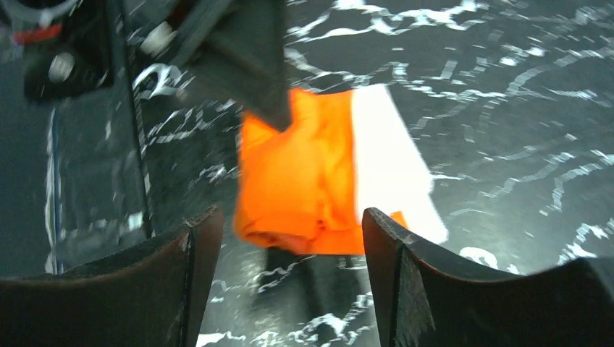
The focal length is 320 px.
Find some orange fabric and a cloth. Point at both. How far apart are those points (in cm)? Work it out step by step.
Orange fabric: pixel (295, 216), depth ≈ 17.3 cm
Cloth: pixel (339, 166), depth ≈ 19.9 cm
Difference across the image ≈ 3.9 cm
Depth difference = 19.9 − 17.3 = 2.6 cm
Distance = √(difference across the image² + depth difference²) = √(3.9² + 2.6²) = 4.7 cm
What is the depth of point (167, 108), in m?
0.243
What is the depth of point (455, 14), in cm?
24.6
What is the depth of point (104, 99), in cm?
25.2
